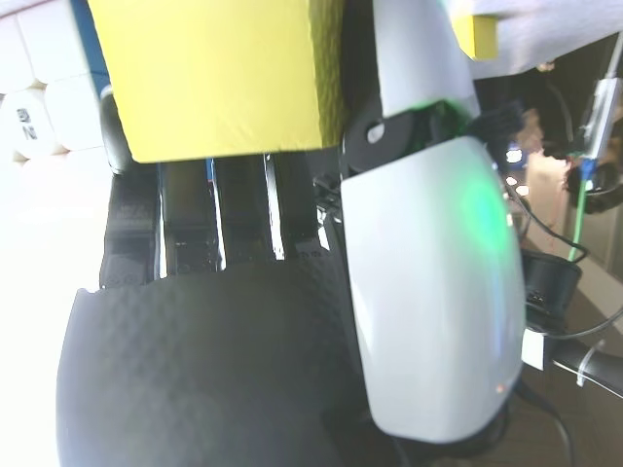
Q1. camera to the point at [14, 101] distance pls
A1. About 145 mm

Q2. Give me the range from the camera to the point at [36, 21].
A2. About 132 mm

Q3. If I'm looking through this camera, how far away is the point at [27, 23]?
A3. About 132 mm

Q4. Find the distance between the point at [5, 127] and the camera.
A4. About 150 mm

